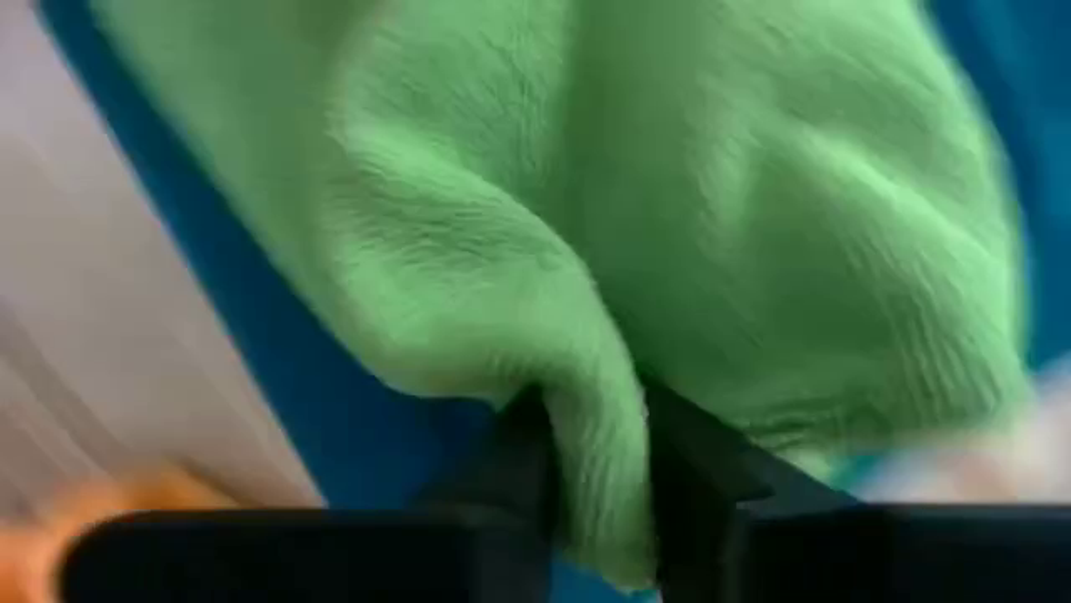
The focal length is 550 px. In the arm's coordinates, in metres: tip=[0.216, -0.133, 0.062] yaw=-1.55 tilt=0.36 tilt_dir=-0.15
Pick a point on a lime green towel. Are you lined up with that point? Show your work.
Lime green towel: at (566, 191)
Spot straight below the gripper: (597, 396)
Error right in the picture: about -0.007 m
Error up in the picture: about 0.039 m
Picture right, in the arm's axes = (cos(yaw), sin(yaw)) = (cos(-1.55), sin(-1.55)) = (0.021, -1.000)
Picture up, in the arm's axes = (-sin(yaw), cos(yaw)) = (1.000, 0.021)
Move = error right * picture right + error up * picture up = -0.007 * (0.021, -1.000) + 0.039 * (1.000, 0.021) = (0.039, 0.008) m
New position = tip + move = (0.216, -0.133) + (0.039, 0.008) = (0.255, -0.125) m
Length of the move = sqrt(0.039^2 + 0.008^2) = 0.040 m
Lined up (within 0.02 m)? 0.040 >= 0.02, so no
